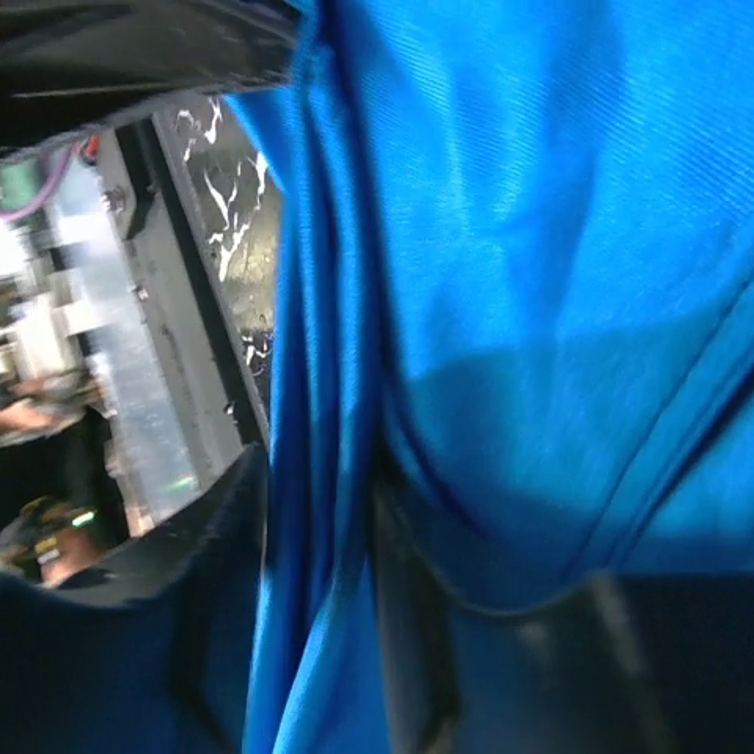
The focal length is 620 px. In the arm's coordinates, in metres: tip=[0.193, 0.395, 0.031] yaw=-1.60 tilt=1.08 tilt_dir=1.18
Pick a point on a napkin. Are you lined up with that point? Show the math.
Napkin: at (563, 236)
Going straight down, the gripper lands at: (385, 436)
Offset right in the image ≈ 0.045 m
Offset up in the image ≈ 0.065 m
Image right, in the arm's axes = (cos(yaw), sin(yaw)) = (cos(-1.60), sin(-1.60)) = (-0.029, -1.000)
Image up, in the arm's axes = (-sin(yaw), cos(yaw)) = (1.000, -0.029)
Move = offset right × image right + offset up × image up = 0.045 × (-0.029, -1.000) + 0.065 × (1.000, -0.029) = (0.064, -0.047) m
Goal = tip + move = (0.193, 0.395) + (0.064, -0.047) = (0.257, 0.348) m
Length of the move = √(0.064² + (-0.047)²) = 0.079 m
Lined up (within 0.02 m)? 0.079 ≥ 0.02, so no
